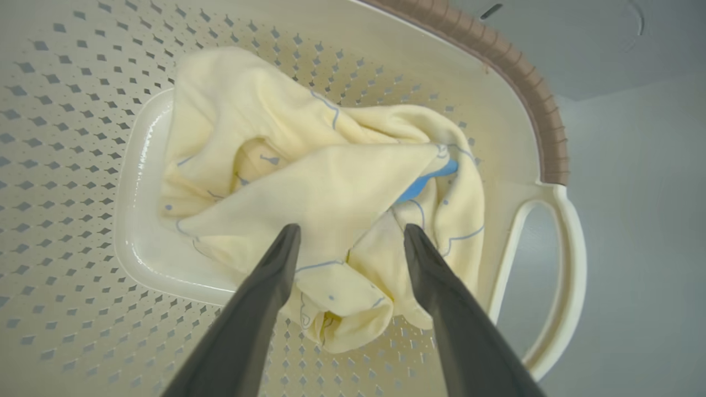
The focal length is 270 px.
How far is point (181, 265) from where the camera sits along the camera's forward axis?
214 mm

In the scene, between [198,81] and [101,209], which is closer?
[198,81]

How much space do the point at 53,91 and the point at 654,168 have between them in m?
0.623

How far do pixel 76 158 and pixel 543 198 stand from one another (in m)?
0.285

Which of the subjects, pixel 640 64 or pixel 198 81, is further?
pixel 640 64

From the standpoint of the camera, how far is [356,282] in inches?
4.95

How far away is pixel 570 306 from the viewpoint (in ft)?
0.384

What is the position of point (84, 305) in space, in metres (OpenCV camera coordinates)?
(-0.162, 0.070, 0.159)

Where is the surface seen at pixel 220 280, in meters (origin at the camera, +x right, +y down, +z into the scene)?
(-0.105, 0.072, 0.219)

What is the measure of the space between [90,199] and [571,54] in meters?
0.381

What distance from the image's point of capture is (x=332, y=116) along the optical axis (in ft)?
0.419

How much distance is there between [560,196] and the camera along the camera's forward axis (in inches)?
5.12

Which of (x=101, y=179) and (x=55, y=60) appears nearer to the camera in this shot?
(x=55, y=60)

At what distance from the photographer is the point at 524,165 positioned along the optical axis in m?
0.143

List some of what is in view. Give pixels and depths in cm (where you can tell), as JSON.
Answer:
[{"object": "clothes", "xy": [308, 182]}, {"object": "basket", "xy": [67, 83], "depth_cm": 15.0}]

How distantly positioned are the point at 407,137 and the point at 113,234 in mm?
231

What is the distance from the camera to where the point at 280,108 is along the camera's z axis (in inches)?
4.85

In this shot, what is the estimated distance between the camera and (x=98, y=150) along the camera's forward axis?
189 millimetres
